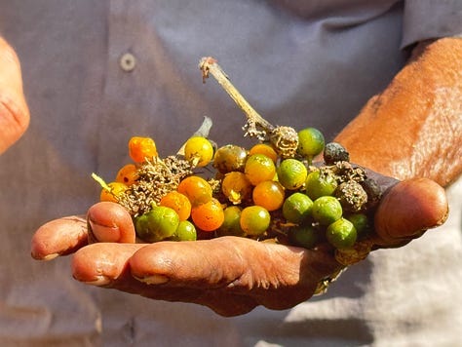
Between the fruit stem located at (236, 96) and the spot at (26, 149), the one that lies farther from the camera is the spot at (26, 149).
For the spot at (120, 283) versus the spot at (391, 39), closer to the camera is the spot at (120, 283).
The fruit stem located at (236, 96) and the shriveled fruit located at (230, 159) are 30 mm apart.
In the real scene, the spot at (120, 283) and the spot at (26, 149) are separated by 194 mm, point to point.
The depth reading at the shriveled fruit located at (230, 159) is 471 mm.
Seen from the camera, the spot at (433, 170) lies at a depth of 526 mm.
